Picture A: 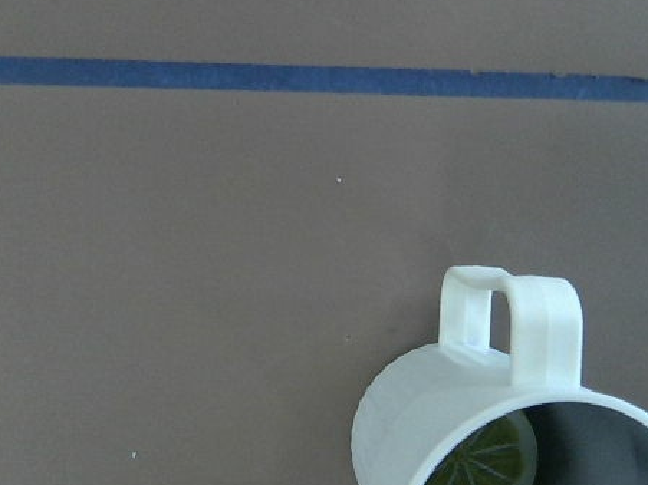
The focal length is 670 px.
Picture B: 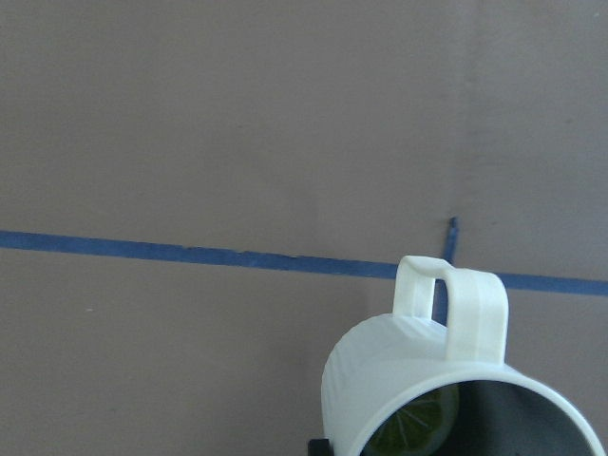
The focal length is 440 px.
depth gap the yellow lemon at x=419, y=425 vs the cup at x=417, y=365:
1.7 in
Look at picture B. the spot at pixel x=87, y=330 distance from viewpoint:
10.2 in
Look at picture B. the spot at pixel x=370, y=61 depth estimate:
11.3 in
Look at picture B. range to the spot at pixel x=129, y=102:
10.6 in
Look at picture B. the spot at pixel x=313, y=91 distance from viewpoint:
11.1 in
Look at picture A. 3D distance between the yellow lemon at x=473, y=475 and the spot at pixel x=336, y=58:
6.3 in
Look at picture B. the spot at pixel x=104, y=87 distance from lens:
10.5 in
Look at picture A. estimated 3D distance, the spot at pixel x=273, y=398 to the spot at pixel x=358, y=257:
2.4 in
